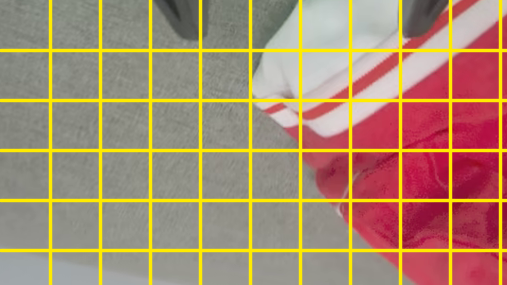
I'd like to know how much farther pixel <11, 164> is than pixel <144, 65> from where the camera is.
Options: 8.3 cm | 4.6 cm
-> 4.6 cm
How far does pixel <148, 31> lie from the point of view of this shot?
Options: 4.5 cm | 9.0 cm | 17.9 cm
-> 17.9 cm
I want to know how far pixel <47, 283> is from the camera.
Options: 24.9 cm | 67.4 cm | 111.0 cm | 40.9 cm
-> 40.9 cm
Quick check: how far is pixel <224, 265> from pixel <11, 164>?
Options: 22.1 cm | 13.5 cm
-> 13.5 cm
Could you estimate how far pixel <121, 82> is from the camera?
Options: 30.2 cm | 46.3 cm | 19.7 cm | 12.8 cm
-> 19.7 cm
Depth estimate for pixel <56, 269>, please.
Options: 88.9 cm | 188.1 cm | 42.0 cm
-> 42.0 cm
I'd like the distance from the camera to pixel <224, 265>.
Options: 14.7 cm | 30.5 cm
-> 30.5 cm
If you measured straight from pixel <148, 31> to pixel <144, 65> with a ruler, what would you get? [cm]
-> 1.6 cm
